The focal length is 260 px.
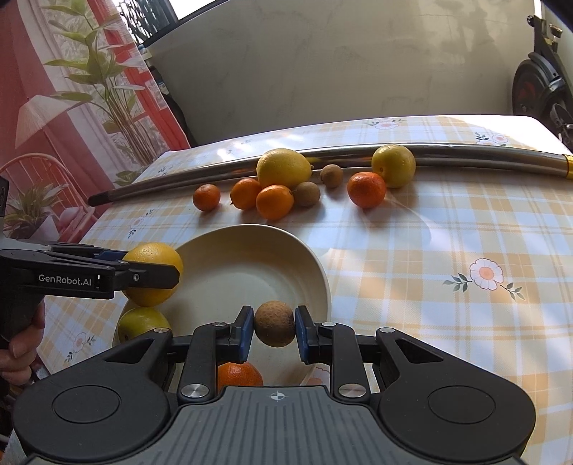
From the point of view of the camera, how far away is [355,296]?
0.20m

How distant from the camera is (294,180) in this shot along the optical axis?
28.6 cm

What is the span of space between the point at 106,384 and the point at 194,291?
20.6 centimetres

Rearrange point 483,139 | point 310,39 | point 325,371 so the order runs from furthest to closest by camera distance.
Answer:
point 310,39
point 483,139
point 325,371

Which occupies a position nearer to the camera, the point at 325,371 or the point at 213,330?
the point at 213,330

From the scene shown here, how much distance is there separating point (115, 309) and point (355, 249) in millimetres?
282

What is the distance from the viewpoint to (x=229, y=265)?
25.9cm

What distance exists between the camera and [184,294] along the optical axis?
0.840ft

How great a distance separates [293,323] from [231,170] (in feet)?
0.99

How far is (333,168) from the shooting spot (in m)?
0.29

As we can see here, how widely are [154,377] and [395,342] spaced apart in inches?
2.99

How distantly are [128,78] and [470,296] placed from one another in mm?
1174

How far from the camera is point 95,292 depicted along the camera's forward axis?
0.14 m

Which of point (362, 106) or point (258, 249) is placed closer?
point (258, 249)

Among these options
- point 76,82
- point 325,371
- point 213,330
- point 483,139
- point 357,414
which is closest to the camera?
point 357,414

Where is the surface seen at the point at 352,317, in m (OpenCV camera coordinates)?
(0.056, 0.049, 0.185)

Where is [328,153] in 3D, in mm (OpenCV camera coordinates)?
(66, -118, 307)

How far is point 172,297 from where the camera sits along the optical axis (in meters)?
0.26

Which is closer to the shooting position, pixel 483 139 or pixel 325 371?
pixel 325 371

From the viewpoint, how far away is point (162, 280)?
19.0cm

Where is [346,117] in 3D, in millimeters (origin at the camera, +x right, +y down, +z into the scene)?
(394, -724, 1298)

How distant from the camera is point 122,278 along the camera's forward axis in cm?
15.6

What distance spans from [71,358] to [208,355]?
1.028 ft
